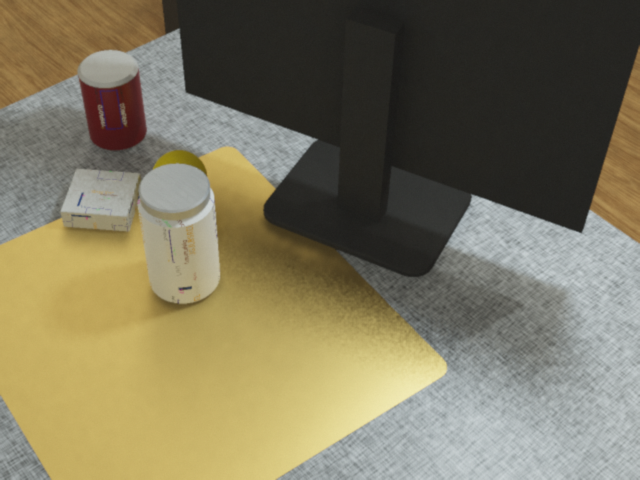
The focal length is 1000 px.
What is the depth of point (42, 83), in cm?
256.8
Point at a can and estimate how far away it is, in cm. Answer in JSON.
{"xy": [113, 100], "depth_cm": 122.5}
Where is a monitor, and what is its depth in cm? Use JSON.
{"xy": [420, 108], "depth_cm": 108.2}
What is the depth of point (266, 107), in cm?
119.4
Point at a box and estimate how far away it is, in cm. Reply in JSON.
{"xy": [101, 200], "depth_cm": 118.9}
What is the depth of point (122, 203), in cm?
118.6
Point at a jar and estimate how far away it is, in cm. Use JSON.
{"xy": [179, 233], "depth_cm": 102.9}
